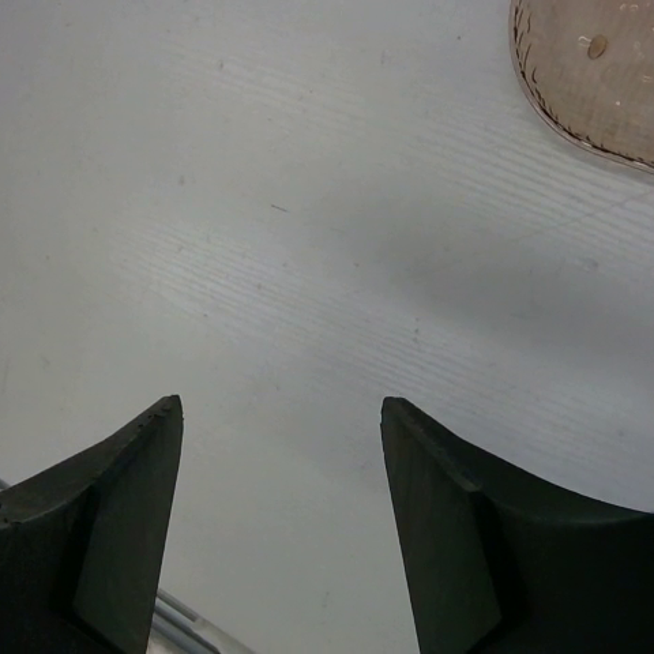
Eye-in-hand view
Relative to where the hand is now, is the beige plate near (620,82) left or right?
right
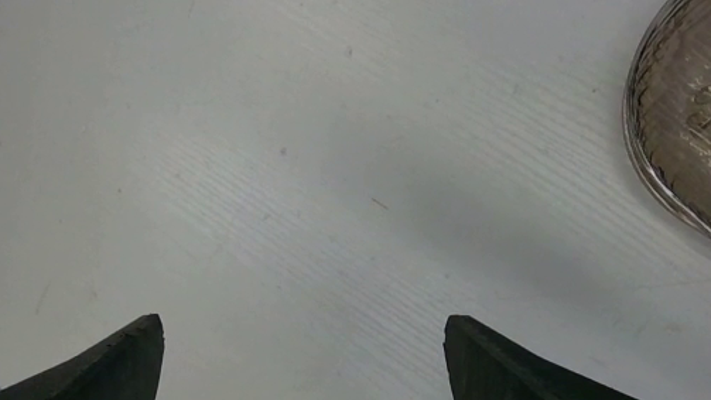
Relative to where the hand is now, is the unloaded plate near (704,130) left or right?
right
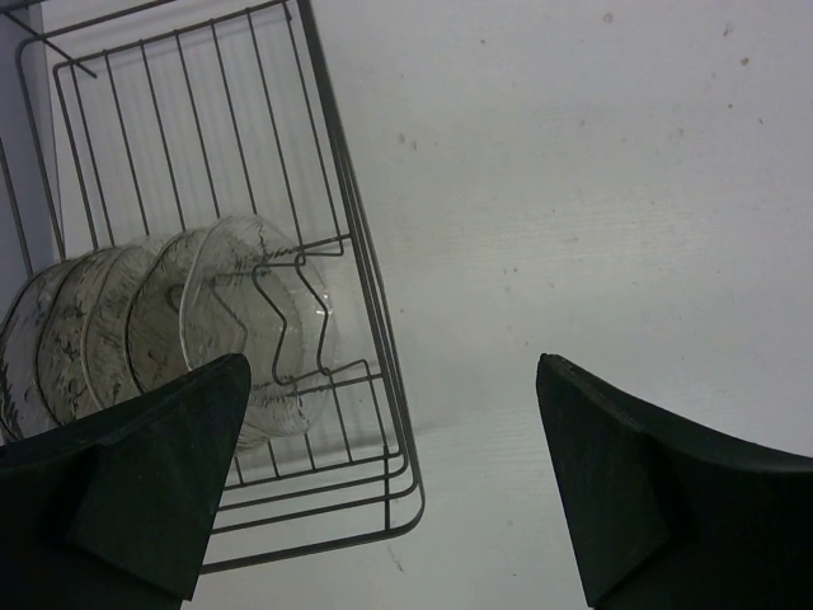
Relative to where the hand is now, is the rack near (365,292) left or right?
left
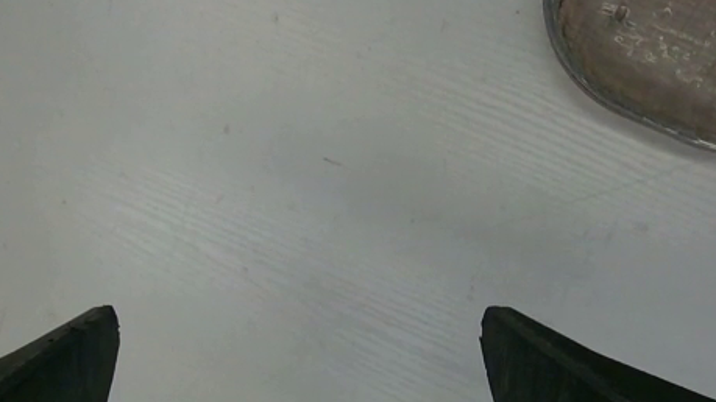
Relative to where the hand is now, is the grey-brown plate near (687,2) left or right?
right
